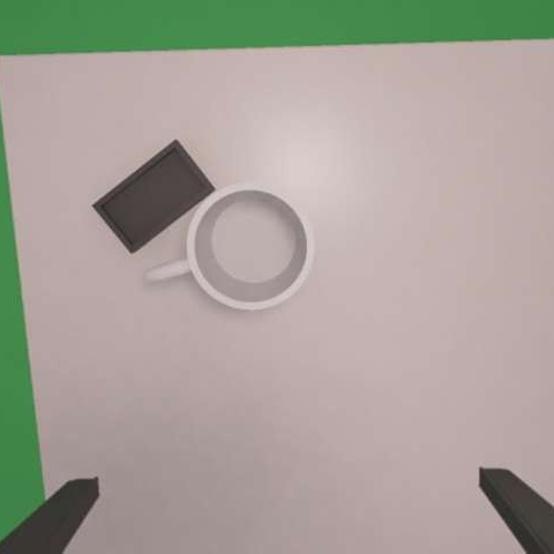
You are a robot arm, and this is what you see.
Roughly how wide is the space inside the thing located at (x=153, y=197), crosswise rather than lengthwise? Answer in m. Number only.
0.038
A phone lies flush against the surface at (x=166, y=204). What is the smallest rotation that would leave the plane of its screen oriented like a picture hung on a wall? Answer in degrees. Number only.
90
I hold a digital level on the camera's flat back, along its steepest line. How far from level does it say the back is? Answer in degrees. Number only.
8
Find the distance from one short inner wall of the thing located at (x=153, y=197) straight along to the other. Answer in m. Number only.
0.074
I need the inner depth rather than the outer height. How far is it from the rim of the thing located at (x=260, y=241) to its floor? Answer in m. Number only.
0.066
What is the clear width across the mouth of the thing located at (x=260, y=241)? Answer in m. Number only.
0.077
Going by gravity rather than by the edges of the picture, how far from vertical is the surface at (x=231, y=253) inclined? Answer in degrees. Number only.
90
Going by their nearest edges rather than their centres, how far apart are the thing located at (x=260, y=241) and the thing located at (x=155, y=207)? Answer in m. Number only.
0.011
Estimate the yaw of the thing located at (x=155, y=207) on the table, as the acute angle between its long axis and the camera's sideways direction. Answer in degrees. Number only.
38
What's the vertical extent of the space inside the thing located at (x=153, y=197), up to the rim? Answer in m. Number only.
0.008
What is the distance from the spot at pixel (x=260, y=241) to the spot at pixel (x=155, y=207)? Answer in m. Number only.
0.088
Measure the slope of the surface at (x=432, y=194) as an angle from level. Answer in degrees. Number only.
0
